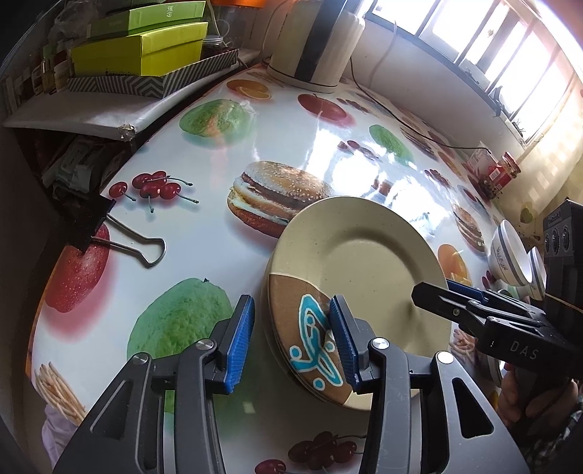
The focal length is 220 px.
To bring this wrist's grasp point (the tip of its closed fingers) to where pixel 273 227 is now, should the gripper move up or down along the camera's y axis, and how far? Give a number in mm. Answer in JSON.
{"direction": "up", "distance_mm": 48}

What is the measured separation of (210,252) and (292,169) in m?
0.114

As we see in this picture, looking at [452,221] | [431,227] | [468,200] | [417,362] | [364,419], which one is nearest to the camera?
[417,362]

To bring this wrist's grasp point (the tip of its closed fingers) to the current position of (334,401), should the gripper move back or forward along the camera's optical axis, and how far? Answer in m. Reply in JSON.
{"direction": "back", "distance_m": 0.040}

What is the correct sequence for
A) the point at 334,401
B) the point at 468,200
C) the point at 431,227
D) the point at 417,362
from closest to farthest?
1. the point at 417,362
2. the point at 334,401
3. the point at 431,227
4. the point at 468,200

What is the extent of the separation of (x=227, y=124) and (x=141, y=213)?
0.141 metres

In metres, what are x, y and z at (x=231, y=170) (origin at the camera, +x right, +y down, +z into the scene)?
(-0.052, -0.067, 0.188)

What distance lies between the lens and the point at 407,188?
10.14 inches

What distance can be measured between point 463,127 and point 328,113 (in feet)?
1.764

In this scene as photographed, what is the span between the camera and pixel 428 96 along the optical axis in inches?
17.40

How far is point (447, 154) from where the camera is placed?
423mm

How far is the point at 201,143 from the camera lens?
0.194m

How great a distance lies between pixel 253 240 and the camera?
6.35 inches

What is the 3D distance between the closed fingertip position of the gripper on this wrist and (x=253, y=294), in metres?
0.026

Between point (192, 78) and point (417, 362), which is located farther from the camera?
point (192, 78)

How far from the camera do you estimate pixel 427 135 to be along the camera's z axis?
0.440m

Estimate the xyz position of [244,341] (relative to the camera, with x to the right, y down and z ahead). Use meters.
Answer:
(-0.020, 0.042, 0.090)

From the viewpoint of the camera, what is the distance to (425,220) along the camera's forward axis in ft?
0.780

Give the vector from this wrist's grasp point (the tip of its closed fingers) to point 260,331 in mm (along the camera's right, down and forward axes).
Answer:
(-18, 19, 0)

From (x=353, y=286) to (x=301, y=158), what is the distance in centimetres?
14.5

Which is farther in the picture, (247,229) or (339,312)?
(247,229)

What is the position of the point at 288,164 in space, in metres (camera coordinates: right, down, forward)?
(-0.002, -0.079, 0.210)

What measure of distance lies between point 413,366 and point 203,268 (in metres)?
0.132

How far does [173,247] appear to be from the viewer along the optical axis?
0.463ft

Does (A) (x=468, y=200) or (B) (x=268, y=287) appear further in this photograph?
(A) (x=468, y=200)

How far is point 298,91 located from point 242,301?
35.3 centimetres

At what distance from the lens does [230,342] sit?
3.08 inches
